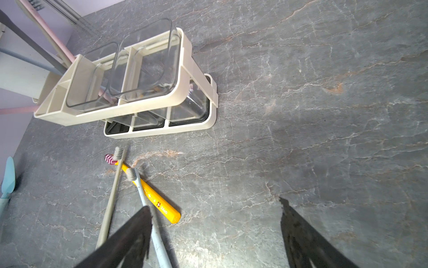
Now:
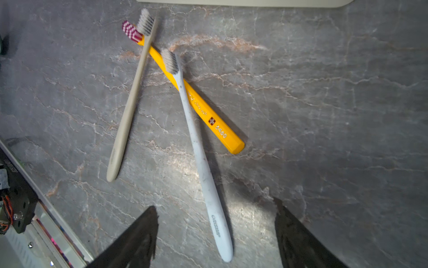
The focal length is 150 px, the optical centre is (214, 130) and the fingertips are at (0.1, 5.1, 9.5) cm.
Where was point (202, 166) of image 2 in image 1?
[155, 238]
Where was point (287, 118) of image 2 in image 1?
[199, 190]
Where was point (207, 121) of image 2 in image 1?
[156, 205]
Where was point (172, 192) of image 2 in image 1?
out of view
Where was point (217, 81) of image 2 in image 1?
[161, 177]
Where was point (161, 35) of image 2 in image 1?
[128, 155]
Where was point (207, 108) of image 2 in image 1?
[156, 196]
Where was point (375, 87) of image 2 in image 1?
[233, 162]
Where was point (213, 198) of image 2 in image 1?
[165, 261]
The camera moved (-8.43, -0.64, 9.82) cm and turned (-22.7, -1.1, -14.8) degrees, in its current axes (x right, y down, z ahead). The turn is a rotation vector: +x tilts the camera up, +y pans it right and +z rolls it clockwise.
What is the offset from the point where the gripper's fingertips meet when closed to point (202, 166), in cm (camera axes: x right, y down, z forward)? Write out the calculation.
Match in image 1: (155, 238)
Lens distortion: small
Without the rotation = (155, 238) rotated by (22.7, 1.1, 14.8) degrees = (152, 151)
Shift in x = 152 - 202 = -50 px
Pixels from centre = 152 - 214 = -62 px
Depth = (focal length * move right - pixels from centre * move ahead) / shift = (150 * (-8.43) - (-62) * 9.82) / (-50) = (-1264.5 - (-608.84)) / (-50) = -655.66 / (-50) = 13.1 cm
Right of the camera: about -1.0 cm
Down from the camera: about 2.9 cm
From the fingertips = (right, down, depth) - fingertips = (-1.0, 2.9, 13.1) - (0.1, 5.1, 9.5) = (-1.1, -2.2, 3.6) cm
If I closed now, would that point be between the fingertips? no
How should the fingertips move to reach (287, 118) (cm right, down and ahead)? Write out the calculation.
Match in image 1: (199, 190)
Lens distortion: small
Without the rotation = (199, 190) rotated by (22.7, 1.1, 14.8) degrees = (196, 123)
Shift in x = 196 - 287 = -91 px
Pixels from centre = 196 - 214 = -18 px
Depth = (focal length * move right - pixels from centre * move ahead) / shift = (150 * (-8.43) - (-18) * 9.82) / (-91) = (-1264.5 - (-176.76)) / (-91) = -1087.74 / (-91) = 12.0 cm
Right of the camera = (x - centre x) * depth / focal length = (287 - 214) * 12.0 / 150 = 5.8 cm
Down from the camera = (y - centre y) * depth / focal length = (118 - 130) * 12.0 / 150 = -1.0 cm
From the fingertips = (right, down, depth) - fingertips = (5.8, -1.0, 12.0) - (0.1, 5.1, 9.5) = (5.7, -6.1, 2.5) cm
If I closed now, would that point be between the fingertips? no
